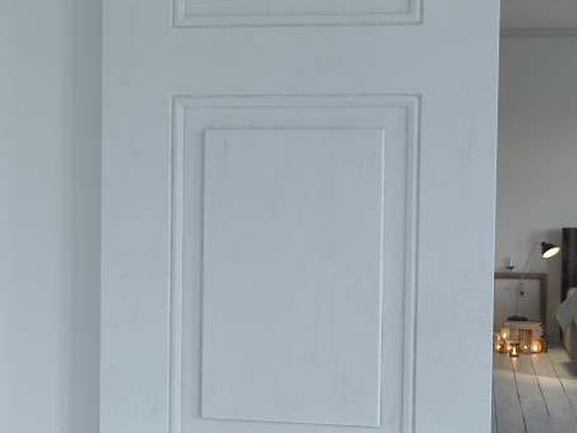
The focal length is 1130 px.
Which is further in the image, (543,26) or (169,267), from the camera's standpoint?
(543,26)

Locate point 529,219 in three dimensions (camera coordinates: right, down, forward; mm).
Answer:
(2180, 31, 10343)

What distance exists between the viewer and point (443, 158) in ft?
6.08

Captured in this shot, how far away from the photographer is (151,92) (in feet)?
6.33

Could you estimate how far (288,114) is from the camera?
6.23 feet

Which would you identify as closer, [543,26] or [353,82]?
[353,82]

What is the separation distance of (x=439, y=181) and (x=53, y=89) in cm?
71

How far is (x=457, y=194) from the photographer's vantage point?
1849 millimetres

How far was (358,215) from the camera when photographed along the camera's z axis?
1.88 metres

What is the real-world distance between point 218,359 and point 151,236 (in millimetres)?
238

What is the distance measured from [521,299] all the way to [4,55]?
8.79 m

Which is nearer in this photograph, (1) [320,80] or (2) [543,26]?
(1) [320,80]

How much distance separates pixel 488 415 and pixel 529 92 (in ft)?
28.9

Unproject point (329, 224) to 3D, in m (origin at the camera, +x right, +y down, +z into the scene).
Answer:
(0.07, 0.01, 1.88)

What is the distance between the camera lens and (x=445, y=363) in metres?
1.86

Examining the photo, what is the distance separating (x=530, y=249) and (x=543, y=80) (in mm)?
1527

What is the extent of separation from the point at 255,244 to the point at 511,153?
8727 millimetres

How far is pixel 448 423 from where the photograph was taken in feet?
6.10

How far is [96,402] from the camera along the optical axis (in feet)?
6.67

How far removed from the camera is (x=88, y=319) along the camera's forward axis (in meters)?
2.03

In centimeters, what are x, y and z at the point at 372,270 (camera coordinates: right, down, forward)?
(14, 9, 187)
